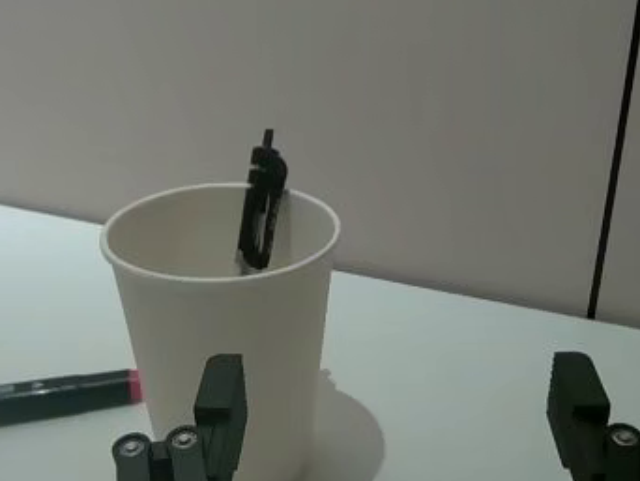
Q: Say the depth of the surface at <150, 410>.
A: 11.2 inches
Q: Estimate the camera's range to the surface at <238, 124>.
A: 18.8 inches
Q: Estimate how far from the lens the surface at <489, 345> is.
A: 16.0 inches
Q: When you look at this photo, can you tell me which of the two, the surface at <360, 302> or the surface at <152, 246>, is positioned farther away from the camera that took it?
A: the surface at <360, 302>
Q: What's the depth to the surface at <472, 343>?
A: 16.1 inches
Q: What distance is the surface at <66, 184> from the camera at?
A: 22.0 inches
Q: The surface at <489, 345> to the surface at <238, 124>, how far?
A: 8.3 inches
